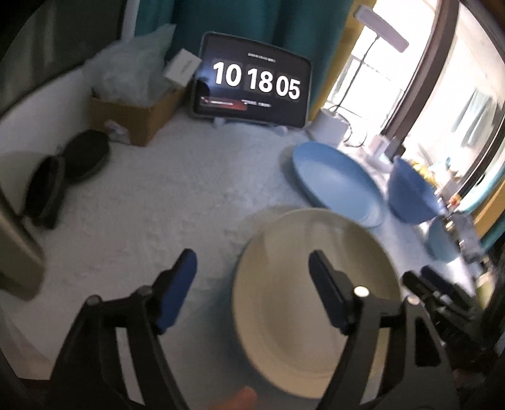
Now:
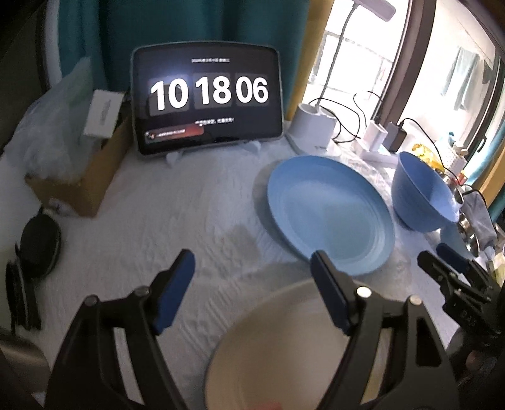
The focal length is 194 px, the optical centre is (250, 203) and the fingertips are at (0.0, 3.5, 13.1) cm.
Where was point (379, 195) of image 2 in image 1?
[376, 187]
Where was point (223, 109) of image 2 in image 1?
[264, 96]
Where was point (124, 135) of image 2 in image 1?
[183, 94]
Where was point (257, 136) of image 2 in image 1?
[285, 123]
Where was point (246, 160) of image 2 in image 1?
[275, 138]
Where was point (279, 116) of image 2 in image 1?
[304, 113]
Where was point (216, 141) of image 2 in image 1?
[254, 119]
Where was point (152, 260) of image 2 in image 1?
[196, 181]
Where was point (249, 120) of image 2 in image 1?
[281, 109]
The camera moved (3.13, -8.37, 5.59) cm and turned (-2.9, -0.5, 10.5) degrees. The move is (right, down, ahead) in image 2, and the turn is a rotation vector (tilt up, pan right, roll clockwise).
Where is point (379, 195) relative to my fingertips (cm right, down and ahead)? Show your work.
Match in image 1: (376, 187)
Lens distortion: too large to triangulate
Estimated depth ≈ 25.7 cm
Right of the camera ≈ 20.2 cm
Down from the camera ≈ -1.3 cm
From the fingertips = (right, down, depth) - fingertips = (20.2, -1.3, 25.7) - (0.0, 3.5, 13.1) = (20.2, -4.8, 12.6) cm
If I closed now, would that point be between the fingertips? no
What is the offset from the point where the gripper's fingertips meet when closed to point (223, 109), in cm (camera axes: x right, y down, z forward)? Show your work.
Match in image 1: (264, 96)
Lens distortion: too large to triangulate
Estimated depth ≈ 27.3 cm
Right of the camera ≈ -4.2 cm
Down from the camera ≈ -14.5 cm
From the fingertips = (right, down, depth) - fingertips = (-4.2, -14.5, 27.3) - (0.0, 3.5, 13.1) = (-4.2, -18.0, 14.2) cm
If I closed now, would that point be between the fingertips? no
